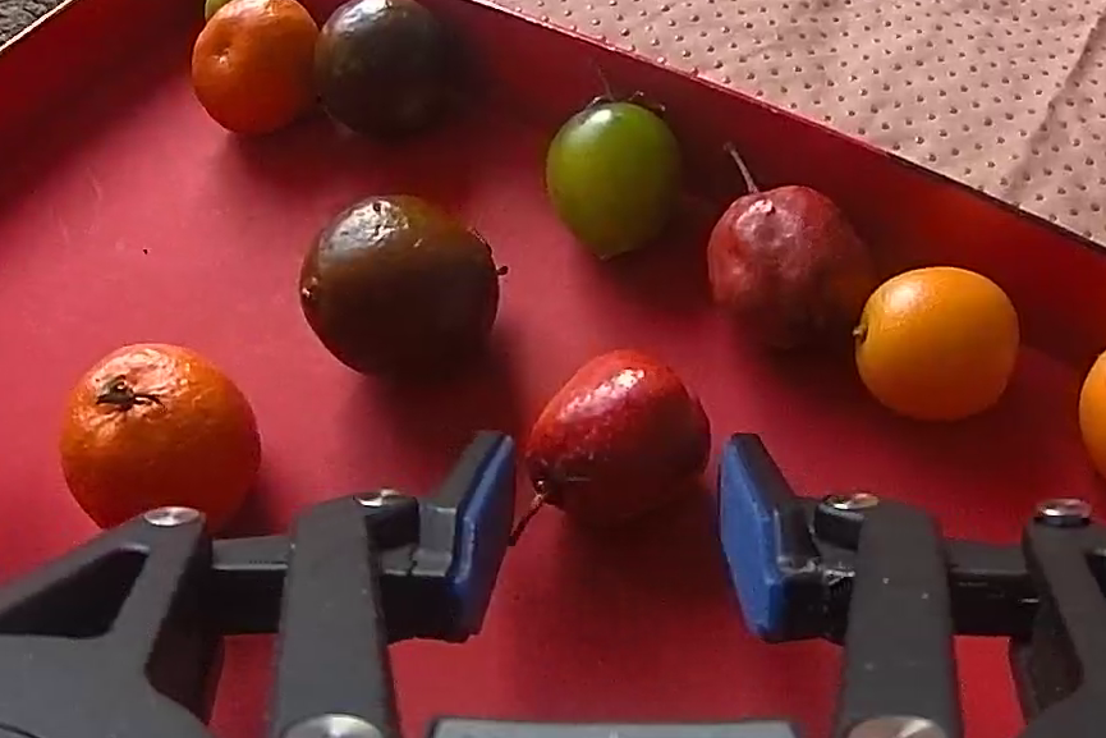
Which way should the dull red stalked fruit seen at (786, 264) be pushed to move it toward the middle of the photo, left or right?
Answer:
left
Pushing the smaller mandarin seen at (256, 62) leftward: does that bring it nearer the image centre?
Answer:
no
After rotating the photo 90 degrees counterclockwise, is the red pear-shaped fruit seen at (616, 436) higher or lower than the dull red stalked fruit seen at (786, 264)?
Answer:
lower
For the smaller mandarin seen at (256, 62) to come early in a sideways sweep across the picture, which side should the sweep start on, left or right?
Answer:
left
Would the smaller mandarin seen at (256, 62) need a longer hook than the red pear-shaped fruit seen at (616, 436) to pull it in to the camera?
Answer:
yes
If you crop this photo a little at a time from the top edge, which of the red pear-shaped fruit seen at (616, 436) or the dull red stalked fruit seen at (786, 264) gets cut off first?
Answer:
the dull red stalked fruit
